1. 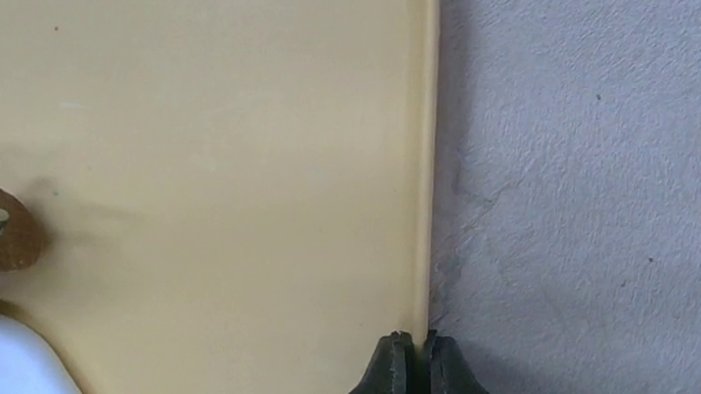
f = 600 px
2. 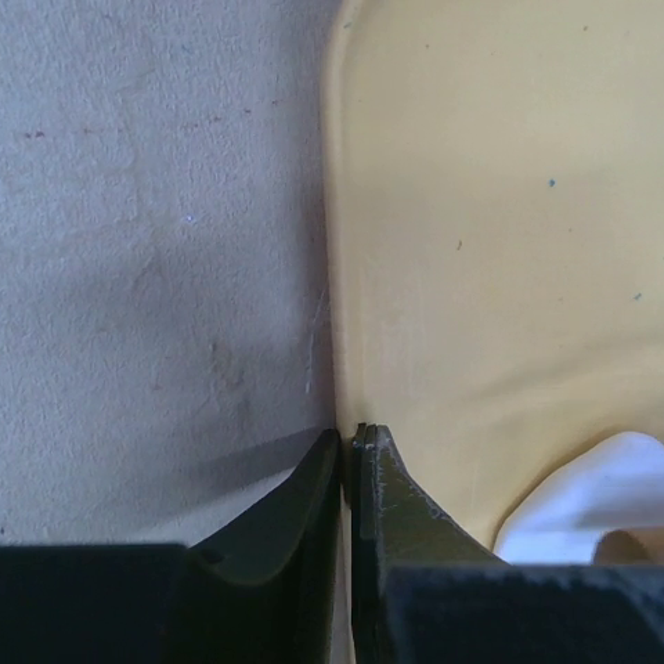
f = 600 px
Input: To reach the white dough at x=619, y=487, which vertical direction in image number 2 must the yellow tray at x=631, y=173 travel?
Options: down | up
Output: down
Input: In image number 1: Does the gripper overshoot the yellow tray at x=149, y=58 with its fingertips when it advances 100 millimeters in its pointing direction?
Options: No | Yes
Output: Yes
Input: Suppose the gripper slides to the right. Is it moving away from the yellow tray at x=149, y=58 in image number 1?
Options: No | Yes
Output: Yes
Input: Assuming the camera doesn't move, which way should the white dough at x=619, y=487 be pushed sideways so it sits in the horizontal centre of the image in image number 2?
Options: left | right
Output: left
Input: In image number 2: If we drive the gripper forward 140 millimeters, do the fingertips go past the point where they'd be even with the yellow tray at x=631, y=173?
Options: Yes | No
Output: Yes
